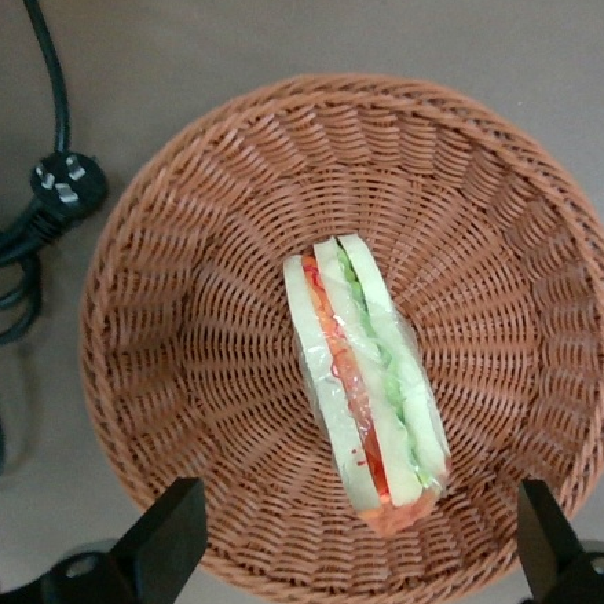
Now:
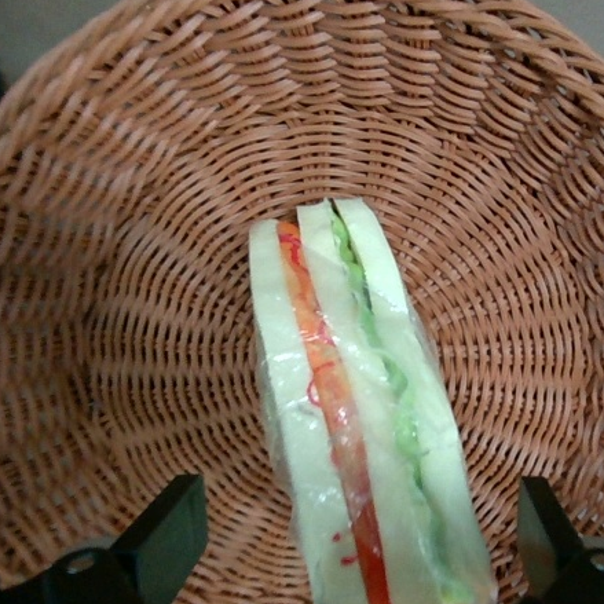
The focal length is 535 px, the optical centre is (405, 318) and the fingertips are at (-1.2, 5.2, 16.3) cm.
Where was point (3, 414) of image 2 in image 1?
[138, 404]
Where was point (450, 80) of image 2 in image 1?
[409, 143]
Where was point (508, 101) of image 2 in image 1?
[451, 153]
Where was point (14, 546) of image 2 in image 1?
[158, 488]
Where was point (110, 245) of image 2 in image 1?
[189, 282]
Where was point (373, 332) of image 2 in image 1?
[370, 327]
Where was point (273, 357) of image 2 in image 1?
[307, 350]
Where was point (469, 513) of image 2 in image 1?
[433, 433]
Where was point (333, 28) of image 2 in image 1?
[323, 122]
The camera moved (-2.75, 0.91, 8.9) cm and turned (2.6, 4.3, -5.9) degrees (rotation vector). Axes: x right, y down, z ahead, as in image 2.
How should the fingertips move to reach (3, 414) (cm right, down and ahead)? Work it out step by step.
Same point in image 1: (138, 404)
Lens distortion: small
With the camera's turn undone = (138, 404) rotated by (-2.6, -4.3, 5.9) degrees = (74, 402)
Shift in x = 74 - 3 = 71 px
Pixels from centre = 74 - 405 = -331 px
Depth = (focal length * move right - pixels from centre * move ahead) / shift = (535 * (-2.75) - (-331) * 8.9) / 71 = (-1471.25 - (-2945.9)) / 71 = 1474.65 / 71 = 20.8 cm
Right of the camera ~ -15.8 cm
Down from the camera ~ 3.8 cm
Offset = (right, down, depth) - fingertips = (-15.8, 3.8, 20.8) - (-1.2, 5.2, 16.3) = (-14.6, -1.4, 4.5) cm
Between the fingers? no
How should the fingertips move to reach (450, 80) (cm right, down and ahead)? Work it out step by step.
Same point in image 1: (409, 143)
Lens distortion: small
With the camera's turn undone = (409, 143) rotated by (-2.6, -4.3, 5.9) degrees = (386, 169)
Shift in y = 169 - 80 = 89 px
Pixels from centre = 169 - 318 = -149 px
Depth = (focal length * move down - pixels from centre * move ahead) / shift = (535 * 0.91 - (-149) * 8.9) / 89 = (486.85 - (-1326.1)) / 89 = 1812.95 / 89 = 20.4 cm
Right of the camera = (x - centre x) * depth / focal length = (450 - 405) * 20.4 / 535 = 1.7 cm
Down from the camera = (y - centre y) * depth / focal length = (80 - 318) * 20.4 / 535 = -9.1 cm
Offset = (right, down, depth) - fingertips = (1.7, -9.1, 20.4) - (-1.2, 5.2, 16.3) = (2.9, -14.3, 4.1) cm
Between the fingers? no
